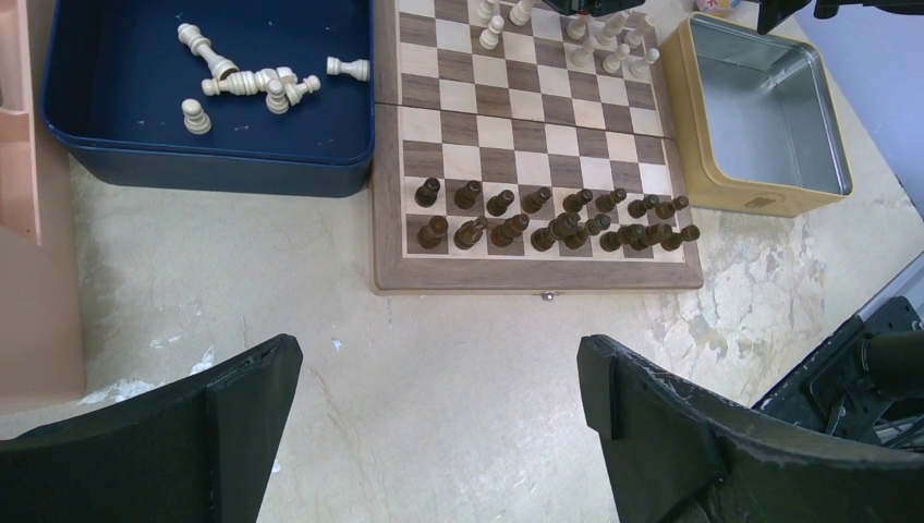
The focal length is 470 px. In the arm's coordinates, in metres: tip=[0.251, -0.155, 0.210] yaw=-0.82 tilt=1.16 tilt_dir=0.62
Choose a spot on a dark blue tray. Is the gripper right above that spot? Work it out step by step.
Dark blue tray: pixel (207, 174)
Going straight down, the gripper lands at: (371, 384)
Error right in the image ~ -0.118 m
Error up in the image ~ 0.126 m
Image right, in the arm's axes = (cos(yaw), sin(yaw)) = (cos(-0.82), sin(-0.82)) = (0.682, -0.731)
Image up, in the arm's axes = (-sin(yaw), cos(yaw)) = (0.731, 0.682)
Move = error right * image right + error up * image up = -0.118 * (0.682, -0.731) + 0.126 * (0.731, 0.682) = (0.012, 0.172) m
Goal = tip + move = (0.251, -0.155) + (0.012, 0.172) = (0.263, 0.017) m
Length of the move = sqrt(0.012**2 + 0.172**2) = 0.172 m
Lined up (within 0.02 m)? 0.172 >= 0.02, so no
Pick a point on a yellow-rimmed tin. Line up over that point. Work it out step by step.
Yellow-rimmed tin: pixel (697, 131)
Going straight down, the gripper lands at: (371, 384)
Error right in the image ~ 0.272 m
Error up in the image ~ 0.227 m
Image right, in the arm's axes = (cos(yaw), sin(yaw)) = (cos(-0.82), sin(-0.82)) = (0.682, -0.731)
Image up, in the arm's axes = (-sin(yaw), cos(yaw)) = (0.731, 0.682)
Move = error right * image right + error up * image up = 0.272 * (0.682, -0.731) + 0.227 * (0.731, 0.682) = (0.351, -0.044) m
Goal = tip + move = (0.251, -0.155) + (0.351, -0.044) = (0.602, -0.199) m
Length of the move = sqrt(0.351**2 + (-0.044)**2) = 0.354 m
Lined up to begin with (within 0.02 m)? 0.354 >= 0.02, so no
